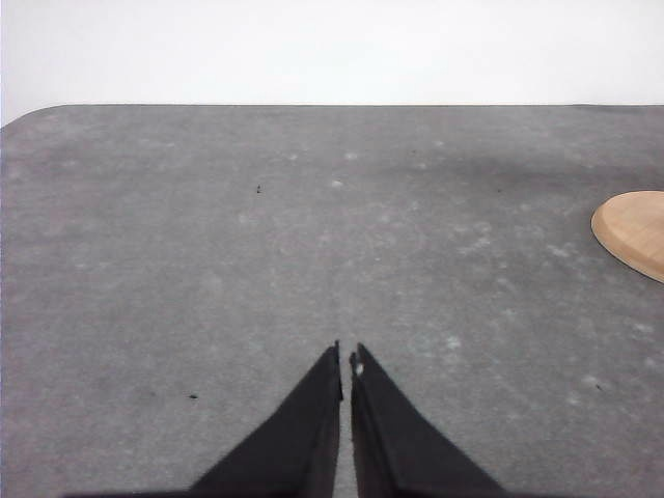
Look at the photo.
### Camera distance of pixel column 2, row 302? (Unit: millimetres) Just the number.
318

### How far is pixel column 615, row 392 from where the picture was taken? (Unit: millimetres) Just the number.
260

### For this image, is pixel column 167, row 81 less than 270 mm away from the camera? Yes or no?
no

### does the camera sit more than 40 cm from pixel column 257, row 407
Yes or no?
no

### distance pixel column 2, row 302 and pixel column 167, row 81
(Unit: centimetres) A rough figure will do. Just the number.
45

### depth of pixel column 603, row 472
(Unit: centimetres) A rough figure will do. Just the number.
22

